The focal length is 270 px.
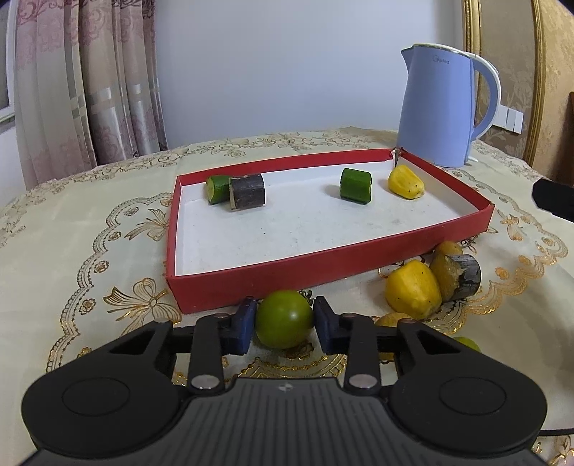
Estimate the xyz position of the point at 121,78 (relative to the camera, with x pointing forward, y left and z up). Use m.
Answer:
(0.705, 0.584, 0.552)

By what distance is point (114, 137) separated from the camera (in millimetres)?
680

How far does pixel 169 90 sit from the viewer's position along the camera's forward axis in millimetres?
1017

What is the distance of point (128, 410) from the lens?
0.143 feet

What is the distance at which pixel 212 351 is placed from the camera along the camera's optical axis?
0.073 meters

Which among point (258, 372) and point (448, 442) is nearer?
point (448, 442)

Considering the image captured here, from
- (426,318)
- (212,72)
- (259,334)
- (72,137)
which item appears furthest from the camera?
(212,72)

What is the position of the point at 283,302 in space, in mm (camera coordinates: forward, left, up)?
(133, 2, -35)

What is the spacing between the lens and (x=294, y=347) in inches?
6.02

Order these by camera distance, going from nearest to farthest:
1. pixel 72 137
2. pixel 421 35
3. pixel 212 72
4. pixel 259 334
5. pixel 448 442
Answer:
pixel 448 442 < pixel 259 334 < pixel 72 137 < pixel 421 35 < pixel 212 72

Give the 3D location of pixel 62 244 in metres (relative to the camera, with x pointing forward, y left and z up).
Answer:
(0.240, 0.271, -0.012)

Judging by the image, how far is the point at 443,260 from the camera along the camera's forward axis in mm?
169

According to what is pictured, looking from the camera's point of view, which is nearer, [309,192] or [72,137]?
[309,192]

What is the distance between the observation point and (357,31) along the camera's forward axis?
2.590ft

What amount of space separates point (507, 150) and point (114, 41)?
4.954 ft

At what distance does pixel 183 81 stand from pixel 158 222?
3.380 feet

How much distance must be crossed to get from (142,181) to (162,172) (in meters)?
0.038

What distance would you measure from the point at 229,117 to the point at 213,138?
0.121 m

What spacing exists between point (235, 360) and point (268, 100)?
1.078 metres

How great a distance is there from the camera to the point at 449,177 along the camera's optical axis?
11.36 inches

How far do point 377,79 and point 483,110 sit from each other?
1.432ft

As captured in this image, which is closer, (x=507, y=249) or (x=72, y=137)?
(x=507, y=249)

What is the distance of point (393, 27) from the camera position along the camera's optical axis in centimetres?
73.6
